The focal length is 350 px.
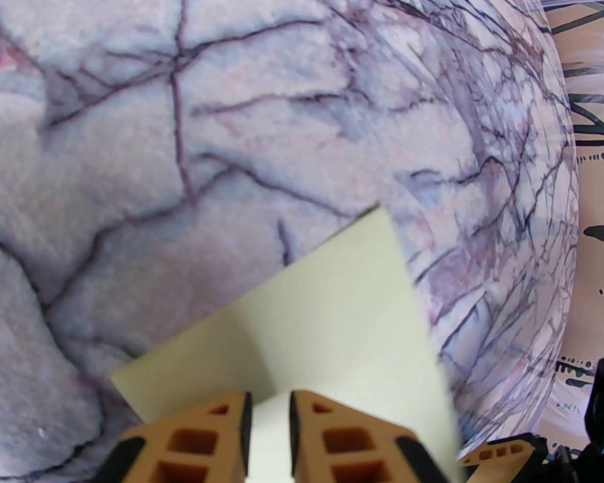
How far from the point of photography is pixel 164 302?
7.8 cm

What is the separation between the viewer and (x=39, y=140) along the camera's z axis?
56 mm

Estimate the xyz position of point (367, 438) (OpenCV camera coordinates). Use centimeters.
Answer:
(1.5, 4.4, 6.6)

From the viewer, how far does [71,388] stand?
6.5cm

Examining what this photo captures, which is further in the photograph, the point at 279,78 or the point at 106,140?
the point at 279,78

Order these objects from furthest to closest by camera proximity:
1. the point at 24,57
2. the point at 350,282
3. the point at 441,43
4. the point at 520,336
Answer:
1. the point at 520,336
2. the point at 441,43
3. the point at 350,282
4. the point at 24,57

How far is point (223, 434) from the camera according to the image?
0.213 feet

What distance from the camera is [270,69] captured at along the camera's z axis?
87 mm

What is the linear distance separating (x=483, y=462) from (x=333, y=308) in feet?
0.567

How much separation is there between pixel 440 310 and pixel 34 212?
6.14 inches

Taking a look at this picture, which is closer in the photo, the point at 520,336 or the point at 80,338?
the point at 80,338

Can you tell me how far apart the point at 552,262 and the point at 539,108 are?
6.14 inches

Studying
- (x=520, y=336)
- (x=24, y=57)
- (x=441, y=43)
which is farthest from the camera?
(x=520, y=336)

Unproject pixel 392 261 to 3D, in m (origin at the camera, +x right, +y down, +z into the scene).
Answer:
(0.033, 0.007, 0.122)

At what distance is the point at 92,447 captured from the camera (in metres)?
0.068

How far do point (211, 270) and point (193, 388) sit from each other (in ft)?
0.108

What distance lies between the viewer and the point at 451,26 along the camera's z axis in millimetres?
142

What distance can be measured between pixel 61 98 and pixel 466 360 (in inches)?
8.55

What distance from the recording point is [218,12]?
7.6cm

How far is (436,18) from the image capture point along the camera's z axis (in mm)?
134

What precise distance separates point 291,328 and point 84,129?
77 mm

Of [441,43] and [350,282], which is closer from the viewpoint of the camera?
[350,282]

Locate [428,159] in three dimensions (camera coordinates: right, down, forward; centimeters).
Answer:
(5.2, -3.3, 13.1)
